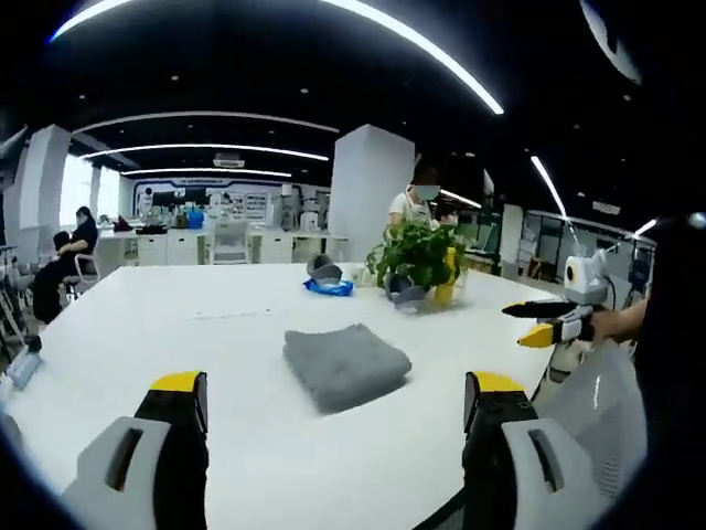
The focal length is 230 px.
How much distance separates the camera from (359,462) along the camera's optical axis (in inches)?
8.03

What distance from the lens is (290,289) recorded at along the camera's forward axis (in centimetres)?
81.6

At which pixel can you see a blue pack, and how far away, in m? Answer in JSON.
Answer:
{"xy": [330, 287], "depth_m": 0.809}

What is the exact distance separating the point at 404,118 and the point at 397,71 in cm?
118.2

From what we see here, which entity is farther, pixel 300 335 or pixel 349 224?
pixel 349 224

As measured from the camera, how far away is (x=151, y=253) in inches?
78.52

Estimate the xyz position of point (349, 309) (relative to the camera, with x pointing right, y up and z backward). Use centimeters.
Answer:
(1.2, -12.2, -69.2)

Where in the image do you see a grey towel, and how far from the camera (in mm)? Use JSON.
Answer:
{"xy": [345, 364], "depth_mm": 362}

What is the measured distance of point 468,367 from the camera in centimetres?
41.4

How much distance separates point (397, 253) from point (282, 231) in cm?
265.5

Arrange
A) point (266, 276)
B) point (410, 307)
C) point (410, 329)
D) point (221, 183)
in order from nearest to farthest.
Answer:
point (410, 329)
point (410, 307)
point (266, 276)
point (221, 183)

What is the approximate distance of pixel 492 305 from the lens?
2.712ft

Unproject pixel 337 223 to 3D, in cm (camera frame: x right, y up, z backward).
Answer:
(-14.0, 79.4, -404.8)

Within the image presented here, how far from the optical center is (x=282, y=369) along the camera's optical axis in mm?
376

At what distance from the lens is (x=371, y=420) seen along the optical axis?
0.911 ft

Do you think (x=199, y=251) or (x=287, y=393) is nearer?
(x=287, y=393)

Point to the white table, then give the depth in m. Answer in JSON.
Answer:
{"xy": [166, 342], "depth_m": 0.361}

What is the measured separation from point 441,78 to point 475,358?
3.07 metres

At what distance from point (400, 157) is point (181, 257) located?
12.002ft

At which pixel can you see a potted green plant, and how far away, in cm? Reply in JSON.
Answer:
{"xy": [421, 256], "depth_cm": 76.0}

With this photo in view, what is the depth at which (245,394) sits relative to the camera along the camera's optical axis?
293mm
